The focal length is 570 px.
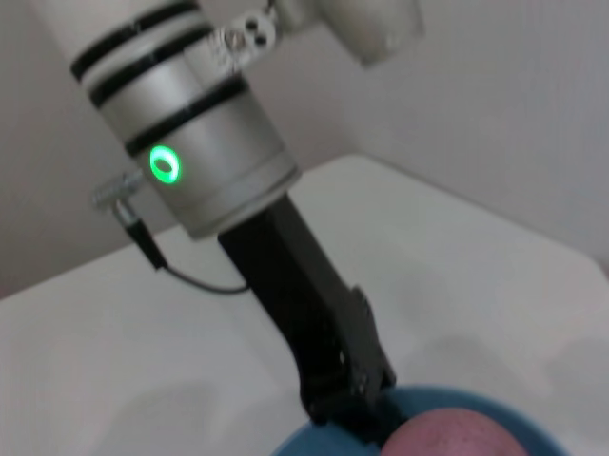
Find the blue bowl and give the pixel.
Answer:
[314,440]

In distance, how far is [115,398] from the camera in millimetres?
491

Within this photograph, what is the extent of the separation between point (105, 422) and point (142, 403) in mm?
31

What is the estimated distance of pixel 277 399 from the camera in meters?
0.451

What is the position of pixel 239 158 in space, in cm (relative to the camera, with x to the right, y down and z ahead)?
(-3.3, -3.3, 26.4)

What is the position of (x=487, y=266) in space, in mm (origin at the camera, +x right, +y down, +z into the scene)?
(165, 35, 542)

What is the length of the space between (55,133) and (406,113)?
1.831 feet

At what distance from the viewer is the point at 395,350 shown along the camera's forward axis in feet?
1.545

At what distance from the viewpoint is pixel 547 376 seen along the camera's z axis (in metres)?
0.415

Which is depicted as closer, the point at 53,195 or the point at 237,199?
the point at 237,199

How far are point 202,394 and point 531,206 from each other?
352 millimetres

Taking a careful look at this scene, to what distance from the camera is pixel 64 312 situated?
24.58 inches

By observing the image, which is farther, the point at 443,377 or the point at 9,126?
the point at 9,126

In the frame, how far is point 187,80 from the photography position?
25.3cm

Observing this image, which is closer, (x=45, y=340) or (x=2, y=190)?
(x=45, y=340)

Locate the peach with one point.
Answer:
(457, 436)

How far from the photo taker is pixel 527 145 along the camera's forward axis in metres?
0.530

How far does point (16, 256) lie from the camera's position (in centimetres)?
104.2

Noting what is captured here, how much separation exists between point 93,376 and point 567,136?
46.0 centimetres
